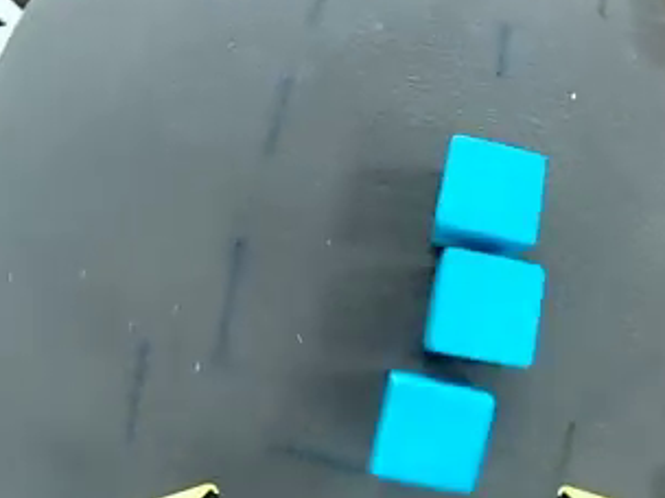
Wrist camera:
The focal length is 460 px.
| distant one of point (127, 184), point (285, 422) | Point (127, 184). |
| point (482, 263) depth value | 13 cm. |
| point (547, 247) depth value | 15 cm. |
| point (224, 466) camera distance | 15 cm. |
| distance between point (187, 422) and point (547, 247) | 15 cm. |
| point (187, 422) camera range | 16 cm. |
| depth reading for point (97, 346) | 17 cm. |
